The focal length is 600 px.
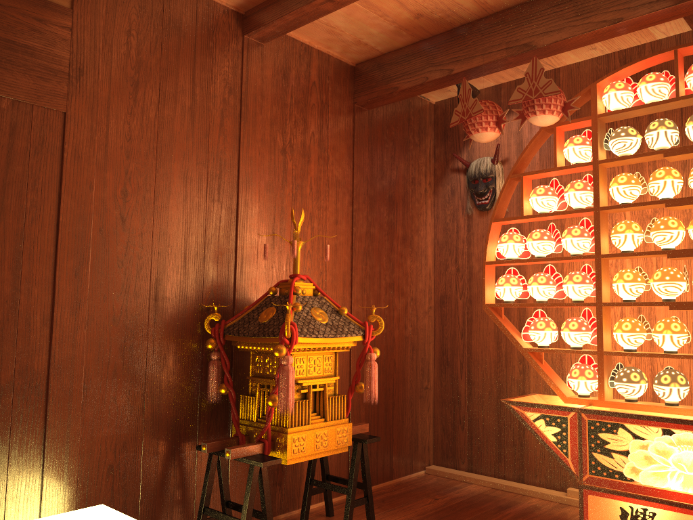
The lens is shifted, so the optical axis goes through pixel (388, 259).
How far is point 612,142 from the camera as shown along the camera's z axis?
9.03 ft

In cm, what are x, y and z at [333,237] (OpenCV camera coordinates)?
(-31, -13, 341)

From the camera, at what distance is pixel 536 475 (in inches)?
139

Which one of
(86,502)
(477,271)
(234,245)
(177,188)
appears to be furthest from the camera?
(477,271)

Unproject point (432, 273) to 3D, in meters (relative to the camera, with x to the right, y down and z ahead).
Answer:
(0.30, 0.10, 4.11)

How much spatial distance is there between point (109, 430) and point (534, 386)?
2316mm

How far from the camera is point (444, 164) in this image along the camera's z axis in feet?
13.6

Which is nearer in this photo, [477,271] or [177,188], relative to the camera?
[177,188]

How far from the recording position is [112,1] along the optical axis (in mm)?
2502

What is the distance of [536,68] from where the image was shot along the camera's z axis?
2.70 metres

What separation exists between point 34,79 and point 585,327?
2516mm

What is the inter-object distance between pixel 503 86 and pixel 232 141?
1.87 meters

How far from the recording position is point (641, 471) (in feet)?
8.00

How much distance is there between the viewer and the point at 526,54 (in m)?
2.90

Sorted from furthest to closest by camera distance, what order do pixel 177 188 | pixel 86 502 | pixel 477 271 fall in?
1. pixel 477 271
2. pixel 177 188
3. pixel 86 502

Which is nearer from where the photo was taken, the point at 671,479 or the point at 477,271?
the point at 671,479

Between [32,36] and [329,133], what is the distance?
1.55 m

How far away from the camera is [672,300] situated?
2568mm

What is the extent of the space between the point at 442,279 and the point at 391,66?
1.44 metres

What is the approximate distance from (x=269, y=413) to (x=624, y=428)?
1479 mm

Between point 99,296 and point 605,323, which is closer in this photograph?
point 99,296

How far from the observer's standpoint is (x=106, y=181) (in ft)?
8.00

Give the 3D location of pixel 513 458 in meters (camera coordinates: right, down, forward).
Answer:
(0.76, 1.20, 3.63)
